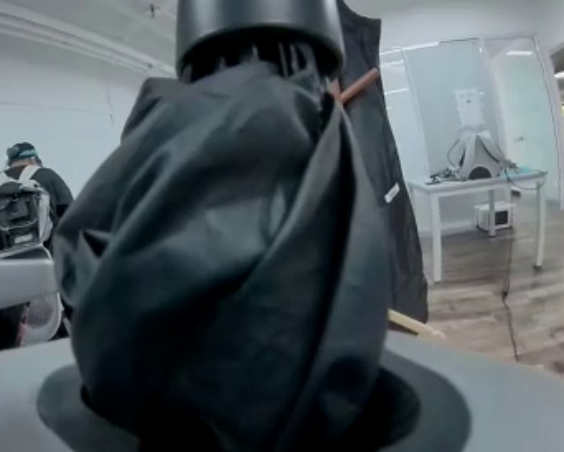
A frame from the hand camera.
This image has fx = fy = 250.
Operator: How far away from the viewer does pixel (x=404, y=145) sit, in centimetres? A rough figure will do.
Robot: I'd say 312 cm.
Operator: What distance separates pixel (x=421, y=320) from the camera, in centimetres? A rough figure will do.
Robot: Depth: 58 cm.
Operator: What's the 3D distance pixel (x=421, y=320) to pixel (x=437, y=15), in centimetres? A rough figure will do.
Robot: Just about 403 cm.
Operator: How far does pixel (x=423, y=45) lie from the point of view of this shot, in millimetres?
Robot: Around 2692 mm.
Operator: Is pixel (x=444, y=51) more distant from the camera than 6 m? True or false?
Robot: False.
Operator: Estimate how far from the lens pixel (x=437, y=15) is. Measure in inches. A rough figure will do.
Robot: Close to 99 in.
